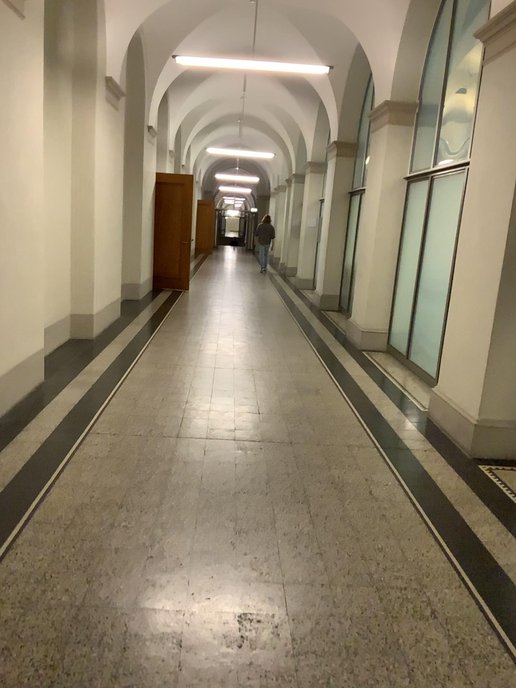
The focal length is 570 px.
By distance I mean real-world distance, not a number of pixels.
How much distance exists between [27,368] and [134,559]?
256cm

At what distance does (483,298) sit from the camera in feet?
13.5

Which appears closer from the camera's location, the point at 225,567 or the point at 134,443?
the point at 225,567

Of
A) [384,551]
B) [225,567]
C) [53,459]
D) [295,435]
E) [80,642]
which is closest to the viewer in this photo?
[80,642]

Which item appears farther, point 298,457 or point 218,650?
point 298,457

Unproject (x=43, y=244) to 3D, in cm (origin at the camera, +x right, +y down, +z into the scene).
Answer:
(-181, -82, 480)

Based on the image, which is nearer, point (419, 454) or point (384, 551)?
point (384, 551)

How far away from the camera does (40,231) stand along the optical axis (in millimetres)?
4629

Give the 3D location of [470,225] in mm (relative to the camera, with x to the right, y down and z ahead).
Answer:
(1601, -881, 4344)

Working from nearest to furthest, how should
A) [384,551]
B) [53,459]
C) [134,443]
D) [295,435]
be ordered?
[384,551]
[53,459]
[134,443]
[295,435]

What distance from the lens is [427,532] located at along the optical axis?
9.69ft

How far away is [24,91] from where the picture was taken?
12.8ft

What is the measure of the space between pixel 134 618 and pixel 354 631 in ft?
2.74

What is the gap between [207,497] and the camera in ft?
10.4

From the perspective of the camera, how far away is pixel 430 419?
4.78m

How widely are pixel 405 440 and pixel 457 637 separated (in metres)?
2.11

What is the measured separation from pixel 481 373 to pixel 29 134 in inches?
140

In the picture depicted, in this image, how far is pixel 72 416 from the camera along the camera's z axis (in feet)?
13.7

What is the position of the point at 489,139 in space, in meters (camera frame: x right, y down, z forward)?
(1.66, -1.46, 4.14)

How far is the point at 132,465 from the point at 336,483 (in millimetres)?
1241

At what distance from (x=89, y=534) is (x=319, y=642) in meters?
1.20

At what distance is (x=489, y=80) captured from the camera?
4.16m

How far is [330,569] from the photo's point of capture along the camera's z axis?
2564 mm
